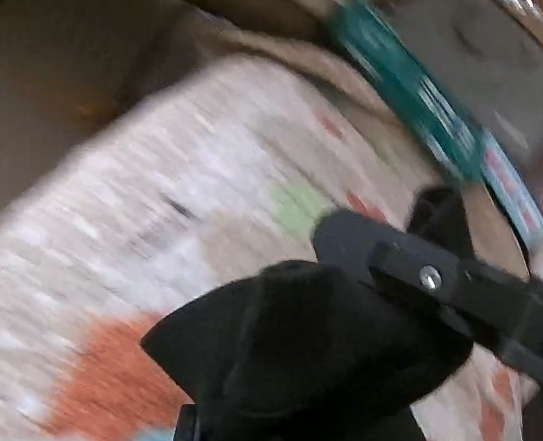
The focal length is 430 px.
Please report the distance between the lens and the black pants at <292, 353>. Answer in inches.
Estimated at 4.7 in.
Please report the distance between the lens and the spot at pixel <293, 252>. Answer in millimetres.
324 mm, roughly.
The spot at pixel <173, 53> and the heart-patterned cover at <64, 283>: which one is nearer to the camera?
Going with the heart-patterned cover at <64, 283>.
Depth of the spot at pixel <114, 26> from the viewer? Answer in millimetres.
It's about 899 mm away.
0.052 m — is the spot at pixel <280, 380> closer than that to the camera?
No.
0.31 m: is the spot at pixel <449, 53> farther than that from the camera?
Yes.
